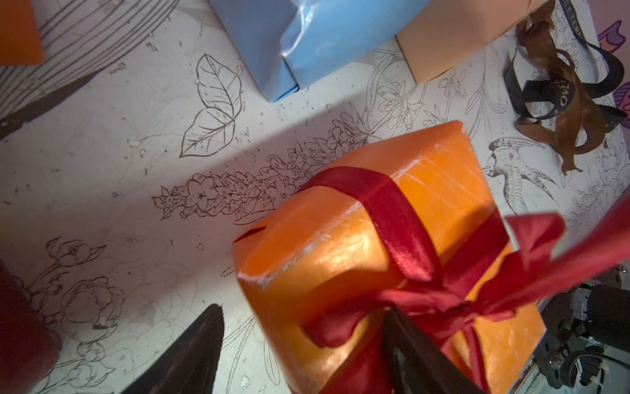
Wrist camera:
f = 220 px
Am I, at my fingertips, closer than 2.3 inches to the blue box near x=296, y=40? no
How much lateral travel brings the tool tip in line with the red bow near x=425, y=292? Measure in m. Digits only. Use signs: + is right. 0.049
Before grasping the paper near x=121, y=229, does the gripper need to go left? yes
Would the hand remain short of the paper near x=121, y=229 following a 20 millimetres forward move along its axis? yes
